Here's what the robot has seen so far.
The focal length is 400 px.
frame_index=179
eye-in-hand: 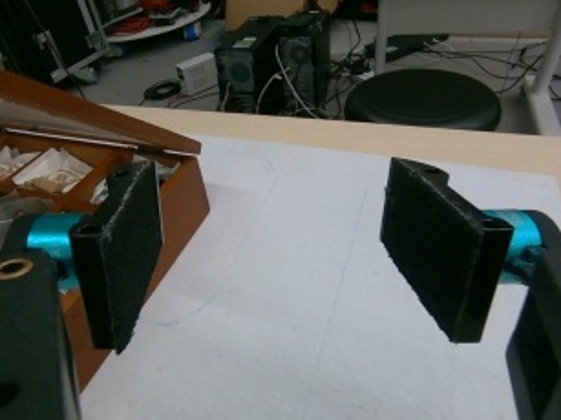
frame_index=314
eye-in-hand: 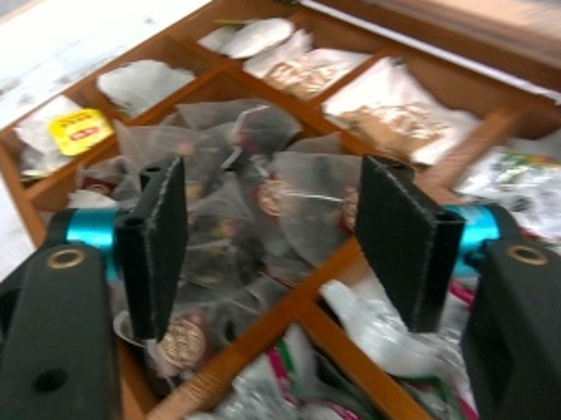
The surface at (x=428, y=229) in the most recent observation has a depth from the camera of 7.7 cm.
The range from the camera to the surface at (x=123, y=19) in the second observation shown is 37.4 cm.
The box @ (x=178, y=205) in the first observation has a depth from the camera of 26.0 cm.
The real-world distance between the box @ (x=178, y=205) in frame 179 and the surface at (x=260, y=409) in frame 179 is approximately 13.4 cm.
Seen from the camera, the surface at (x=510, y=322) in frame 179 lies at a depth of 22.0 cm.
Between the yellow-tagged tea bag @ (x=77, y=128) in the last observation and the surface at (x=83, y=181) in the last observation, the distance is 3.6 cm.
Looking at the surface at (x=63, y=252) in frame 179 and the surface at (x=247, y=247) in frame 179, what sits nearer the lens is the surface at (x=63, y=252) in frame 179.
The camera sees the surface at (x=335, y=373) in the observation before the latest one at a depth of 20.4 cm.
